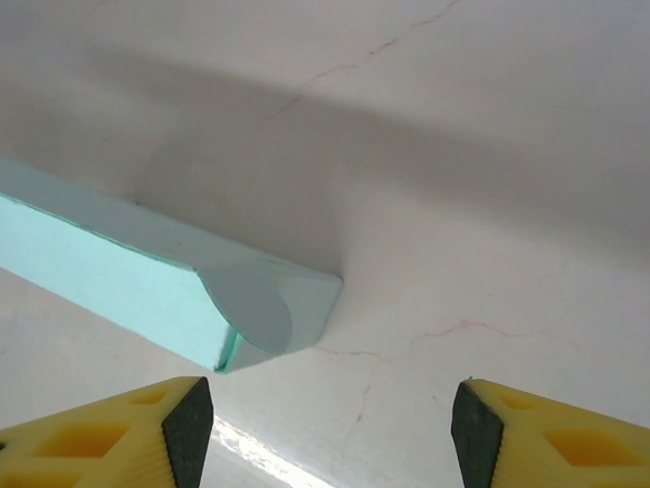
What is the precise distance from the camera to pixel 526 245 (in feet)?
0.729

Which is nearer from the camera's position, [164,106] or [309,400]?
[309,400]

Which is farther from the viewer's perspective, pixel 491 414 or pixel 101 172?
pixel 101 172

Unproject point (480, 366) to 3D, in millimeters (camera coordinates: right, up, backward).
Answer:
(79, -62, -222)

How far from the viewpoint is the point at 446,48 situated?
0.246 metres

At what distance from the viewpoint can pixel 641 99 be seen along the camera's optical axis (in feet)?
0.705

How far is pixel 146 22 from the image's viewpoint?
12.19 inches

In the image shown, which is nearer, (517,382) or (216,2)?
(517,382)

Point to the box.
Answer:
(139, 276)

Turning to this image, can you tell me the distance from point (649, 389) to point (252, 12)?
0.306 meters

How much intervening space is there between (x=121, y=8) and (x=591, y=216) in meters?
0.339

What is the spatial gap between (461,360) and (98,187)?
0.856ft

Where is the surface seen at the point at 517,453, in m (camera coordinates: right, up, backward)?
(0.029, -0.031, -0.065)

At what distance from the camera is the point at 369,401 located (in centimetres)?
23.5

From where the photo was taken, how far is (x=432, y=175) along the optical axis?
24.0 cm

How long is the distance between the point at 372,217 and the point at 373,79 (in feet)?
0.268

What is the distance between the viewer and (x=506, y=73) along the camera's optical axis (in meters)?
0.235

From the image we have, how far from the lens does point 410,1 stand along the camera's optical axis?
255 mm
